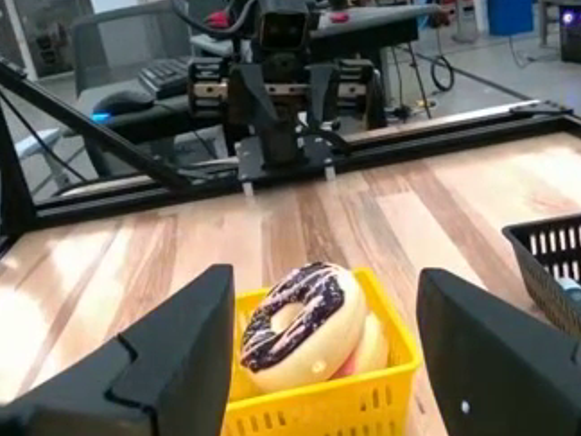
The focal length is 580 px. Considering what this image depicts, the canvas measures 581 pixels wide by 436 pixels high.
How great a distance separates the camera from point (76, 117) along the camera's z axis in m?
0.715

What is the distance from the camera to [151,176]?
75.4cm

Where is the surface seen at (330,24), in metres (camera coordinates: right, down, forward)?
(0.081, -0.391, 1.160)

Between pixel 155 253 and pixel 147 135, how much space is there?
1.683 feet

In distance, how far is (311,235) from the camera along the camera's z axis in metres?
0.602

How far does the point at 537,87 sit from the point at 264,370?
4.239 meters

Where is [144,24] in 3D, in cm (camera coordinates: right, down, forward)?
(-48.5, -64.2, 188.5)

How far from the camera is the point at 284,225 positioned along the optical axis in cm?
63.9

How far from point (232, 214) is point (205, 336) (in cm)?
62.0

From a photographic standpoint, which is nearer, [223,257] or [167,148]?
[223,257]

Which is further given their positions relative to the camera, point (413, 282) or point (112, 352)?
point (413, 282)

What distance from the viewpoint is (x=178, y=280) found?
558 mm

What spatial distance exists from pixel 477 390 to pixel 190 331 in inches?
1.60

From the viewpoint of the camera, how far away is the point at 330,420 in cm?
30.7

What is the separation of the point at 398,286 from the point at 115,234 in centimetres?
38.0

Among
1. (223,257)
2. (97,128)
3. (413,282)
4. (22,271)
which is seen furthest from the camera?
(97,128)

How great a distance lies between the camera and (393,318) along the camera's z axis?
1.104 feet

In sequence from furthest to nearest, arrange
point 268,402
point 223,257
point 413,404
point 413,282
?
point 223,257 > point 413,282 > point 413,404 > point 268,402

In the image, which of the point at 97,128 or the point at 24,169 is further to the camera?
the point at 24,169

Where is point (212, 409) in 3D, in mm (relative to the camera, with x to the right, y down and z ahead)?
(-12, 28, 86)

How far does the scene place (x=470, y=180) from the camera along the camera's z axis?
0.666 m

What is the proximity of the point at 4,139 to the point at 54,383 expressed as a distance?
0.751 metres

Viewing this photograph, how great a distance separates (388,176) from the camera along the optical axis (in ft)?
2.366
